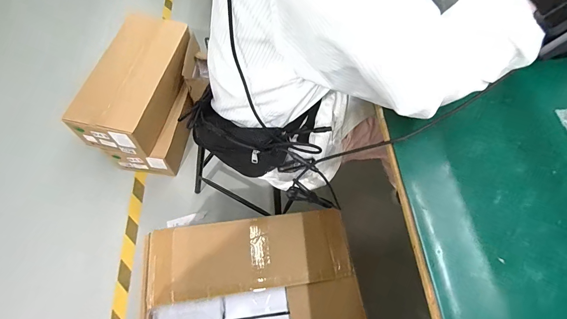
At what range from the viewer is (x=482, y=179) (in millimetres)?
434

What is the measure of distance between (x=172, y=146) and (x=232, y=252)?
0.51m

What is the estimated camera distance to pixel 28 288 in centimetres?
126.4

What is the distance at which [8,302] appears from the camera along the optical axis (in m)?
1.21

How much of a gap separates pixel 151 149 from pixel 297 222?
1.871 feet

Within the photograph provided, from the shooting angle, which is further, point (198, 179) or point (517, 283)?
point (198, 179)

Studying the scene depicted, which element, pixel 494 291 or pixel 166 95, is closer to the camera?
pixel 494 291

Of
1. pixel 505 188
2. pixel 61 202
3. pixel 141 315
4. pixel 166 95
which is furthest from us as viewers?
pixel 61 202

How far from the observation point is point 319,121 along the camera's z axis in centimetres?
60.6

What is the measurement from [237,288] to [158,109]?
64.1 cm

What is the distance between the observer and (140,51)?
40.65 inches

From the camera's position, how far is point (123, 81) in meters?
1.00

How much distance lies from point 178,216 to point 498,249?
97.8 cm

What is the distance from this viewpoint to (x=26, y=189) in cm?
123.6

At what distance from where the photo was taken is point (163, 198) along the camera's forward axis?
1117 millimetres

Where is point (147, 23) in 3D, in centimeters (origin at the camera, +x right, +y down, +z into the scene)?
(-47.1, -47.0, 104.7)

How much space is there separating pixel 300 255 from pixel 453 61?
22.22 inches

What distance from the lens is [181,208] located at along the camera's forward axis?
3.651 feet

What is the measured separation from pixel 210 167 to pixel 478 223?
3.138 ft

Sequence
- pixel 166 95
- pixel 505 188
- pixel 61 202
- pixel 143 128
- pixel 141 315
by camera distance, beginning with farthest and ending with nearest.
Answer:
pixel 61 202 > pixel 166 95 > pixel 143 128 > pixel 141 315 > pixel 505 188

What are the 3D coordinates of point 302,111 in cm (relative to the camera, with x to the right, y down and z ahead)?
(3.5, -8.8, 55.0)

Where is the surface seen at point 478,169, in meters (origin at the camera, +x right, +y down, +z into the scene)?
(0.284, 0.014, 0.441)

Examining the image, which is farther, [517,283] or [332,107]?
[332,107]
